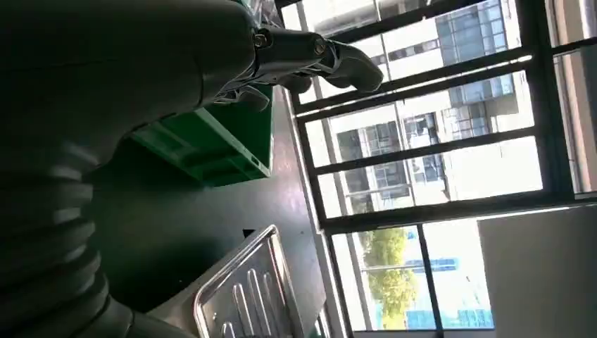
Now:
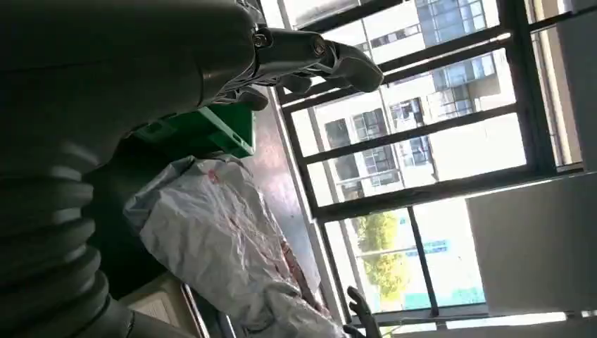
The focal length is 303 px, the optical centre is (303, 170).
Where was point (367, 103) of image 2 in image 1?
[382, 117]
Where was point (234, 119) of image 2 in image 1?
[252, 138]
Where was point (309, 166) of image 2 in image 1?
[319, 177]
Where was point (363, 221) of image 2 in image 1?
[370, 233]
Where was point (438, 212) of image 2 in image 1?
[448, 230]
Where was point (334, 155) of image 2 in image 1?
[345, 167]
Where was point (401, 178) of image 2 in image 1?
[412, 193]
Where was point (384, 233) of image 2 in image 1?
[391, 247]
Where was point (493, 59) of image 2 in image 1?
[513, 78]
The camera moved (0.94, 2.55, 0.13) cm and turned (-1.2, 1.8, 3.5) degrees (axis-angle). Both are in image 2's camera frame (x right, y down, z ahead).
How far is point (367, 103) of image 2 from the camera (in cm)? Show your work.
Same point in image 1: (382, 117)
Lens distortion: small
Corrected for the turn = (382, 117) rotated by (1.2, -1.8, -3.5) degrees = (369, 106)
Shift in y = 106 - 103 = 3 px, too small to triangulate
Depth ≈ 251.9 cm
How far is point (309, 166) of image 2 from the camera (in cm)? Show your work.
Same point in image 1: (319, 177)
Lens distortion: small
Corrected for the turn = (319, 177) rotated by (1.2, -1.8, -3.5) degrees = (310, 170)
Shift in y = 170 - 166 = 4 px, too small to triangulate
Depth ≈ 273.6 cm
